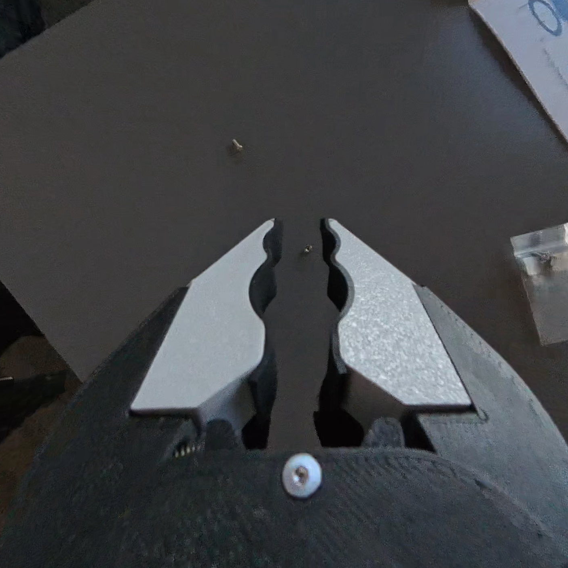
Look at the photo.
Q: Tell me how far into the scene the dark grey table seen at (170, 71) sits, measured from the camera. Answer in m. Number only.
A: 0.184
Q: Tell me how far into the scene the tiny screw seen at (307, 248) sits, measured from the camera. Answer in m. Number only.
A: 0.177
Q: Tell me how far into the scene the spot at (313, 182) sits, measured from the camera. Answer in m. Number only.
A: 0.180
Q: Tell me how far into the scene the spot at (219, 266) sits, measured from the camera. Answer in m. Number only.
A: 0.105
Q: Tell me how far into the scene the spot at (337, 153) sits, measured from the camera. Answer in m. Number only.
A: 0.181
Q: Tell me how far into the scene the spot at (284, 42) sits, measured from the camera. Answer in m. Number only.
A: 0.185
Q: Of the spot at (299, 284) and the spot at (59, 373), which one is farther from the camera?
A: spot at (59, 373)
